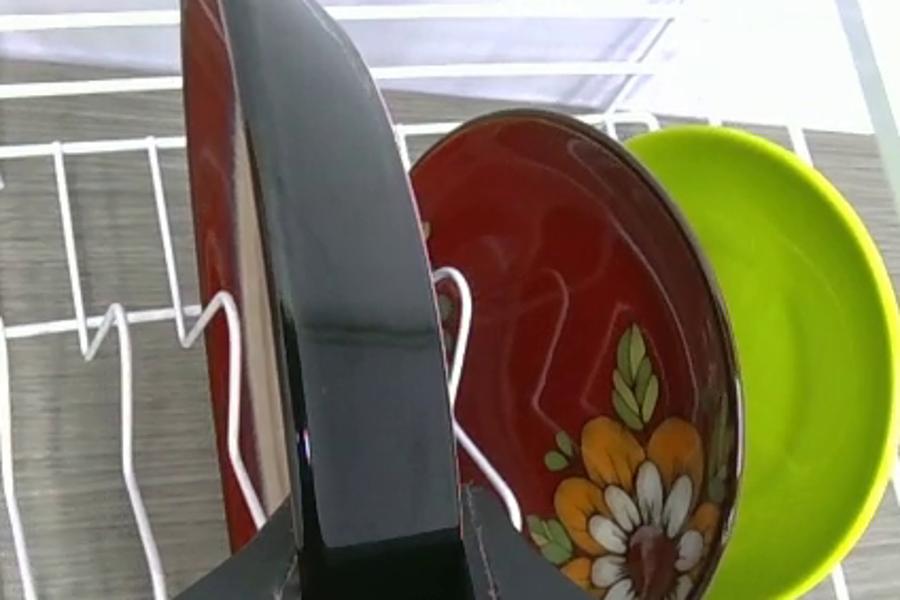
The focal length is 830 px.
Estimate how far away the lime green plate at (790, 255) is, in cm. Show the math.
True size: about 12.4 cm
Edge pixels: (750, 136), (814, 583)
Apparent size = sqrt((814 - 750)^2 + (583 - 136)^2) = 452 px
Depth = focal length * true size / apparent size = 830 * 12.4 / 452 = 22.8 cm
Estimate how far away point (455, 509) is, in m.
0.105
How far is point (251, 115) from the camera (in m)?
0.100
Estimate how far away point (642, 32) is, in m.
0.325
